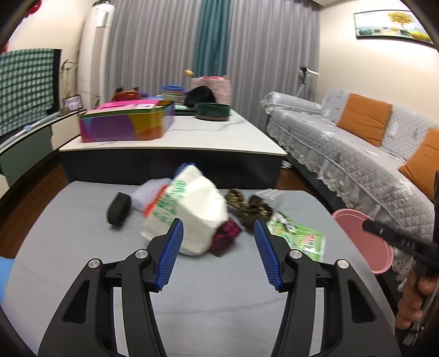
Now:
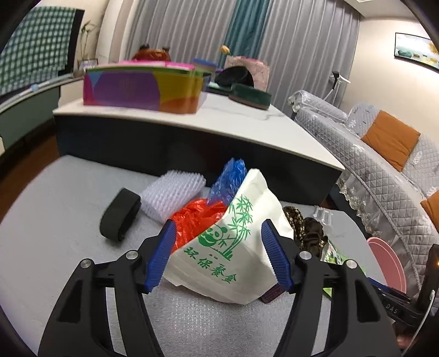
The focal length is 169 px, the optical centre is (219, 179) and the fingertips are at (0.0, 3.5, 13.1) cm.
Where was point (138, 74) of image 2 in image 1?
[117, 116]
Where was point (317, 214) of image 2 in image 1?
[265, 193]
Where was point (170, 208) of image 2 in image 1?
[151, 202]
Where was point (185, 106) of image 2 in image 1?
[154, 133]
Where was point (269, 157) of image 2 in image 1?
[227, 157]
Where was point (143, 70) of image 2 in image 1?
[120, 113]
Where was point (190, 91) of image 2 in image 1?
[155, 123]
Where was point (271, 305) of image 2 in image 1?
[227, 260]
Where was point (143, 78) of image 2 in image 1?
[121, 118]
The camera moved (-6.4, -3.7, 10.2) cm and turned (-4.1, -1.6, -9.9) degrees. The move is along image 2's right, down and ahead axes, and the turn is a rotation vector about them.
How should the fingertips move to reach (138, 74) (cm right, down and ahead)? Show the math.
Match in image 1: (117, 116)
Lens distortion: too large to triangulate
Depth ≈ 20.4 cm
Right of the camera ≈ -12.7 cm
Down from the camera ≈ -16.2 cm
From the fingertips = (right, down, depth) - fingertips = (-12.7, -16.2, 20.4) - (0.0, 3.5, 13.1) = (-12.7, -19.7, 7.3) cm
Between the fingers? no
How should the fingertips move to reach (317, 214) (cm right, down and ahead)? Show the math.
Match in image 1: (265, 193)
Lens distortion: too large to triangulate
Depth ≈ 28.6 cm
Right of the camera ≈ 19.1 cm
Down from the camera ≈ 6.8 cm
From the fingertips = (right, down, depth) - fingertips = (19.1, 6.8, 28.6) - (0.0, 3.5, 13.1) = (19.1, 3.3, 15.5) cm
Between the fingers? no
